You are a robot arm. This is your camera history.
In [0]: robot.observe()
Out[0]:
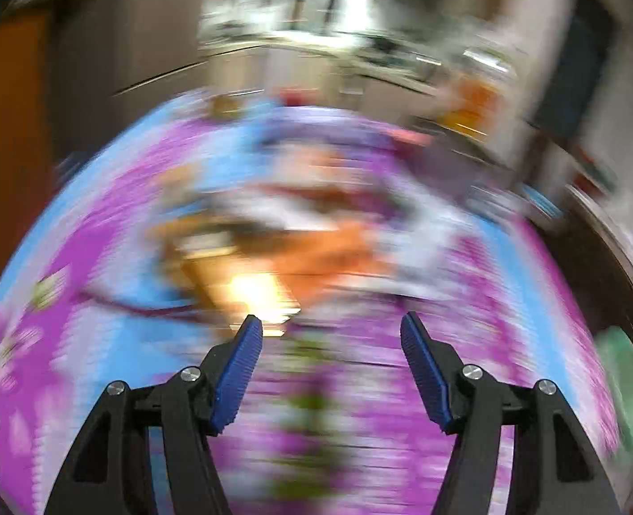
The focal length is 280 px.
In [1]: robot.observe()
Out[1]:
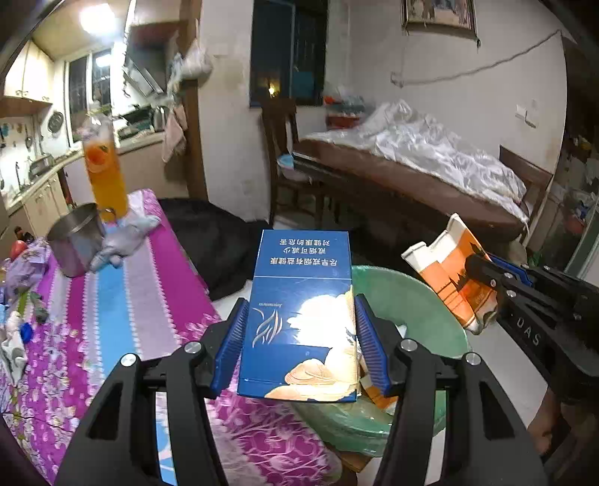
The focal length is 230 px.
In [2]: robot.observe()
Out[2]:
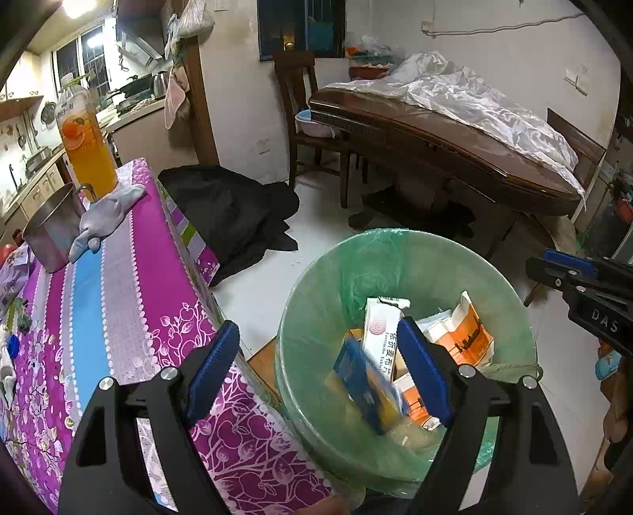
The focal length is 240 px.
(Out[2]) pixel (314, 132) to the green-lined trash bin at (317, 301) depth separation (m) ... 0.955
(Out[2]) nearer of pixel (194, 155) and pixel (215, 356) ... pixel (215, 356)
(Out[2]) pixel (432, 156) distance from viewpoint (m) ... 0.466
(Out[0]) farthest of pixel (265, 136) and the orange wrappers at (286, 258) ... pixel (265, 136)
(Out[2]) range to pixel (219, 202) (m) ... 1.149
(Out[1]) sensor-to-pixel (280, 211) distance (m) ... 1.926
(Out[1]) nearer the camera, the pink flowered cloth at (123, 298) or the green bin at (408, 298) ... pink flowered cloth
